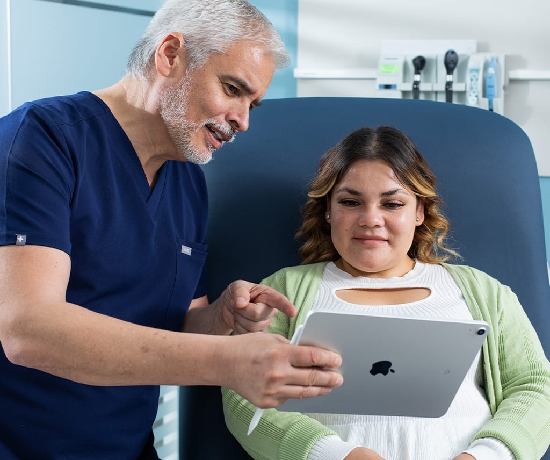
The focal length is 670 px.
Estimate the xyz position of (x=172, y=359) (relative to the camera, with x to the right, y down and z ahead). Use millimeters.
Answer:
(-132, 167, 863)

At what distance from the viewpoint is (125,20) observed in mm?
2143

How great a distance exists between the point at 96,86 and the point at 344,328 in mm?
1448

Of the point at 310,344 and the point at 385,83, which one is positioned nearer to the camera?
the point at 310,344

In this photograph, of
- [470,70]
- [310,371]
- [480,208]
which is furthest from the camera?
[470,70]

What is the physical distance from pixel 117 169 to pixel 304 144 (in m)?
0.56

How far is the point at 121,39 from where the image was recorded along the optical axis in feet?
6.96

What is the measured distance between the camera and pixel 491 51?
7.64 feet

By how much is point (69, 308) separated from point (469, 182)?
100 centimetres

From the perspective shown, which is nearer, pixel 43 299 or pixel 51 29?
pixel 43 299

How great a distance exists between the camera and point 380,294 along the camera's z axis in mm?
1405

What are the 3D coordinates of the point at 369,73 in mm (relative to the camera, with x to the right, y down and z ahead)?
(346, -570, 2449)

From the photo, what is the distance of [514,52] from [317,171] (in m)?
1.13

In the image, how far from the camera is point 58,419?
1.15 m

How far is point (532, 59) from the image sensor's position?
229cm

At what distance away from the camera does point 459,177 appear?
1.56 metres

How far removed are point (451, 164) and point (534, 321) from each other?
400 mm

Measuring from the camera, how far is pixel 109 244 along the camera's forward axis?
117 centimetres

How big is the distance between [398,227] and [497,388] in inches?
14.4

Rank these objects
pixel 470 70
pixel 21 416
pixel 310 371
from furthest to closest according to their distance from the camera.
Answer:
pixel 470 70 > pixel 21 416 > pixel 310 371

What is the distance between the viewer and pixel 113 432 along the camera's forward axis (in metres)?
1.22

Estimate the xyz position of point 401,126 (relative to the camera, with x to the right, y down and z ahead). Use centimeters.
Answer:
(31, -25, 162)

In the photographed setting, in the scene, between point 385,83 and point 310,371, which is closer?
point 310,371
